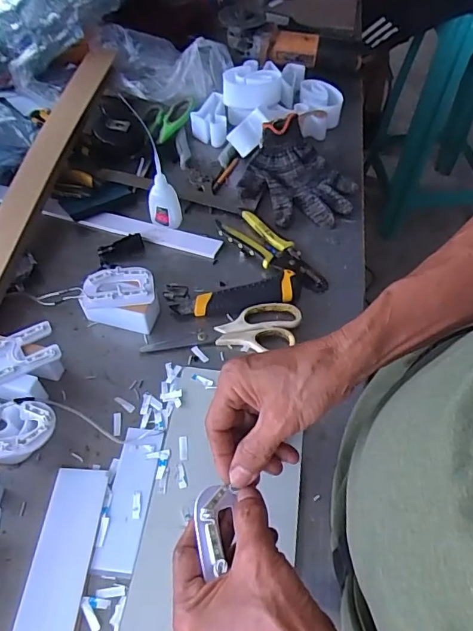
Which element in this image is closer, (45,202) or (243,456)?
(243,456)

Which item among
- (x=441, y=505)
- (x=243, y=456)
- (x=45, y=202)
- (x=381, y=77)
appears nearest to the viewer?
(x=441, y=505)

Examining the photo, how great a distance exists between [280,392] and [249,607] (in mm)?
131

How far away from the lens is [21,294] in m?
0.61

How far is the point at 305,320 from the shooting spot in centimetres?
57.3

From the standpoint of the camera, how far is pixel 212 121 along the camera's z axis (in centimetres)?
78.0

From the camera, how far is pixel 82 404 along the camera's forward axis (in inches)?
20.36

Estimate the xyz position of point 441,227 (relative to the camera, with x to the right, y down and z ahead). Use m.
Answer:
(0.670, -0.286, 1.555)

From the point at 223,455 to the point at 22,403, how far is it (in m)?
0.23

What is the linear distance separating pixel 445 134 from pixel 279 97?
104.3 cm

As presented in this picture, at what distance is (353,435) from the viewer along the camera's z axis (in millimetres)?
410

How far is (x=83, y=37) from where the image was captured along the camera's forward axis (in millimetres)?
884

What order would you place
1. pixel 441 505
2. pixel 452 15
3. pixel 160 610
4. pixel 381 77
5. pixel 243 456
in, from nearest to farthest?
1. pixel 441 505
2. pixel 243 456
3. pixel 160 610
4. pixel 452 15
5. pixel 381 77

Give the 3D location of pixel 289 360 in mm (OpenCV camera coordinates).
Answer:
(38, 32, 341)

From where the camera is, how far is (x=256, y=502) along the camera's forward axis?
33.9 cm

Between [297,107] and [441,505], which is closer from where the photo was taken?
[441,505]

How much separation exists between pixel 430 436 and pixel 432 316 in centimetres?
12.0

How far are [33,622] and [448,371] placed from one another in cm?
38.8

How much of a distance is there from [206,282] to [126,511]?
289mm

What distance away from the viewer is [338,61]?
900mm

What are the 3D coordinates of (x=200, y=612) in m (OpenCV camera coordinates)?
(-0.022, 0.181, 0.290)

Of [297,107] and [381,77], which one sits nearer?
[297,107]

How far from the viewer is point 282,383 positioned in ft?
1.09
